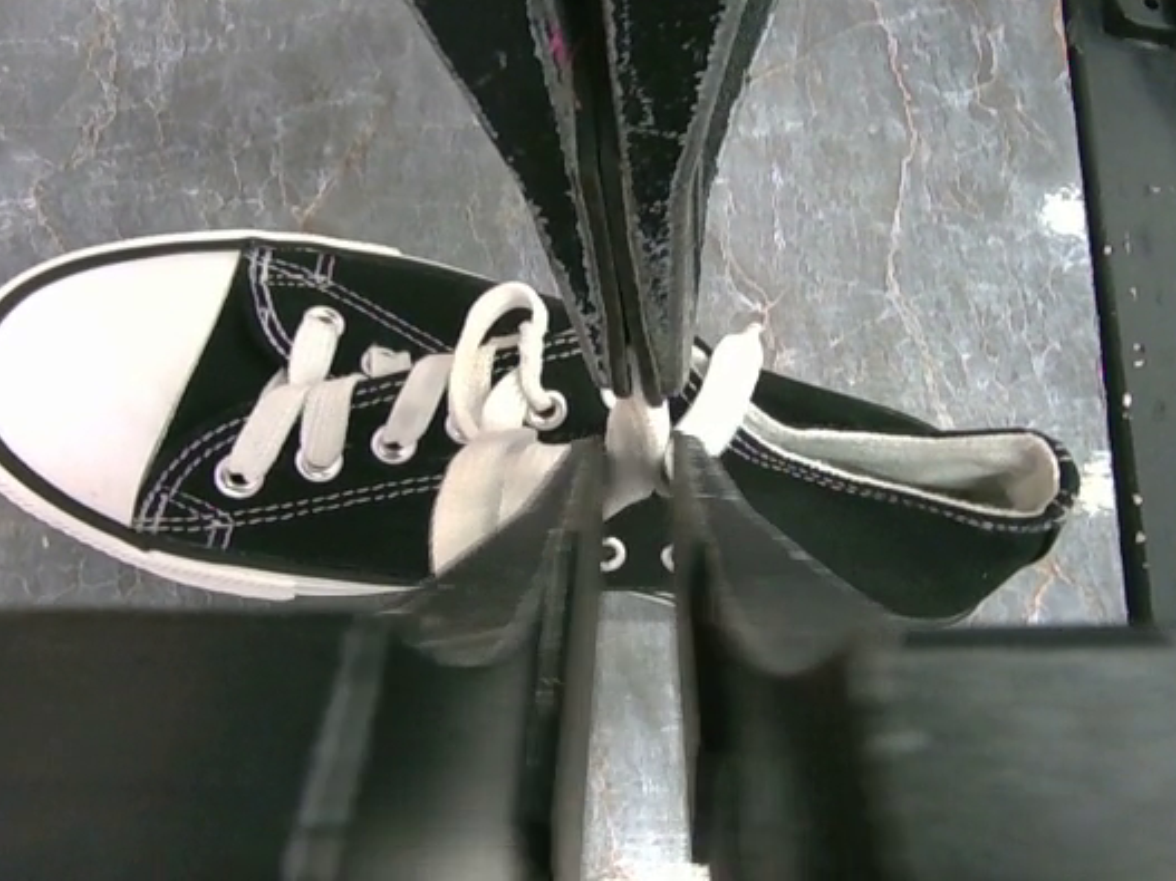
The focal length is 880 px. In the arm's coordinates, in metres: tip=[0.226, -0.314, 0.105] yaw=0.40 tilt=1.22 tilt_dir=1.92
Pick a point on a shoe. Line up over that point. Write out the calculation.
Shoe: pixel (239, 411)
Spot straight below the gripper: (636, 458)
Offset right in the image ≈ -0.080 m
Offset up in the image ≈ 0.018 m
Image right, in the arm's axes = (cos(yaw), sin(yaw)) = (cos(0.40), sin(0.40)) = (0.921, 0.389)
Image up, in the arm's axes = (-sin(yaw), cos(yaw)) = (-0.389, 0.921)
Move = offset right * image right + offset up * image up = -0.080 * (0.921, 0.389) + 0.018 * (-0.389, 0.921) = (-0.081, -0.015) m
Goal = tip + move = (0.226, -0.314) + (-0.081, -0.015) = (0.145, -0.329) m
Length of the move = sqrt((-0.081)^2 + (-0.015)^2) = 0.082 m
Lined up already (within 0.02 m)? 0.082 >= 0.02, so no
